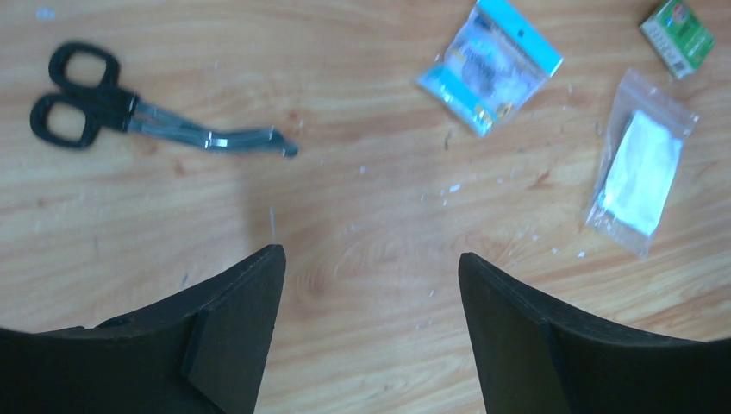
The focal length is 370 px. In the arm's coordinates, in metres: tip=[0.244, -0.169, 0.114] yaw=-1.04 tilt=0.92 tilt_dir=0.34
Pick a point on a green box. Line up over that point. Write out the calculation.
Green box: at (678, 36)
Spot straight below the gripper: (334, 241)
Error right in the image ≈ 0.273 m
Error up in the image ≈ 0.168 m
Image right, in the arm's axes = (cos(yaw), sin(yaw)) = (cos(-1.04), sin(-1.04)) = (0.506, -0.862)
Image up, in the arm's axes = (-sin(yaw), cos(yaw)) = (0.862, 0.506)
Move = error right × image right + error up × image up = 0.273 × (0.506, -0.862) + 0.168 × (0.862, 0.506) = (0.283, -0.150) m
New position = tip + move = (0.244, -0.169) + (0.283, -0.150) = (0.527, -0.319) m
Distance to move = √(0.283² + (-0.150)²) = 0.320 m
Lined up to begin with (within 0.02 m)? 0.320 ≥ 0.02, so no
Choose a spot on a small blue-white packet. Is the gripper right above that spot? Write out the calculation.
Small blue-white packet: at (498, 62)
Spot straight below the gripper: (334, 241)
Error right in the image ≈ 0.111 m
Error up in the image ≈ 0.128 m
Image right, in the arm's axes = (cos(yaw), sin(yaw)) = (cos(-1.04), sin(-1.04)) = (0.506, -0.862)
Image up, in the arm's axes = (-sin(yaw), cos(yaw)) = (0.862, 0.506)
Move = error right × image right + error up × image up = 0.111 × (0.506, -0.862) + 0.128 × (0.862, 0.506) = (0.167, -0.031) m
New position = tip + move = (0.244, -0.169) + (0.167, -0.031) = (0.411, -0.200) m
Distance to move = √(0.167² + (-0.031)²) = 0.170 m
Lined up (within 0.02 m)? 0.170 ≥ 0.02, so no
